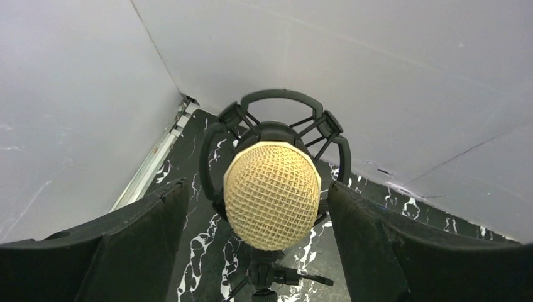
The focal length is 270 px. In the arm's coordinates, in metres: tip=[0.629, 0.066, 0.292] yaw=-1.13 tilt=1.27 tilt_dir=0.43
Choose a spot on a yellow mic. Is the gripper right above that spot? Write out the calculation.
Yellow mic: pixel (271, 192)
Where the gripper would land: (257, 185)
Offset right in the image ≈ 0.006 m
Offset up in the image ≈ -0.012 m
Image right, in the arm's axes = (cos(yaw), sin(yaw)) = (cos(-1.13), sin(-1.13)) = (0.427, -0.904)
Image up, in the arm's axes = (-sin(yaw), cos(yaw)) = (0.904, 0.427)
Move = offset right · image right + offset up · image up = 0.006 · (0.427, -0.904) + (-0.012) · (0.904, 0.427) = (-0.008, -0.011) m
New position = tip + move = (0.629, 0.066) + (-0.008, -0.011) = (0.621, 0.055) m
Distance to move = √((-0.008)² + (-0.011)²) = 0.014 m
Lined up (within 0.02 m)? 0.014 < 0.02, so yes
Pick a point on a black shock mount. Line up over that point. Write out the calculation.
Black shock mount: pixel (276, 94)
Where the gripper would land: (257, 185)
Offset right in the image ≈ 0.012 m
Offset up in the image ≈ 0.063 m
Image right, in the arm's axes = (cos(yaw), sin(yaw)) = (cos(-1.13), sin(-1.13)) = (0.427, -0.904)
Image up, in the arm's axes = (-sin(yaw), cos(yaw)) = (0.904, 0.427)
Move = offset right · image right + offset up · image up = 0.012 · (0.427, -0.904) + 0.063 · (0.904, 0.427) = (0.062, 0.016) m
New position = tip + move = (0.629, 0.066) + (0.062, 0.016) = (0.691, 0.082) m
Distance to move = √(0.062² + 0.016²) = 0.064 m
Lined up before the move (within 0.02 m)? 0.064 ≥ 0.02, so no
